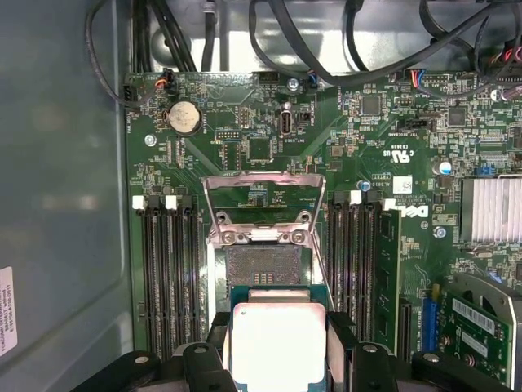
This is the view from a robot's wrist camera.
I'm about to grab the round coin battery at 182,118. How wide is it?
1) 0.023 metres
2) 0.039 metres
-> 1
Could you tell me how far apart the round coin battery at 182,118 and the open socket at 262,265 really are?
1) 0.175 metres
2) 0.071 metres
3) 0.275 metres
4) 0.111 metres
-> 4
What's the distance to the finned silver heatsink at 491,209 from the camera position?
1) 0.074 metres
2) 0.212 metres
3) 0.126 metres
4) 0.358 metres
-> 2
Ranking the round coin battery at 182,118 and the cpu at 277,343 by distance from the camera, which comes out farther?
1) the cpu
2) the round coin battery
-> 2
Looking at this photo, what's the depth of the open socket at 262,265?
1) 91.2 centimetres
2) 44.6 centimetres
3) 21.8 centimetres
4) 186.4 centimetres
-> 3
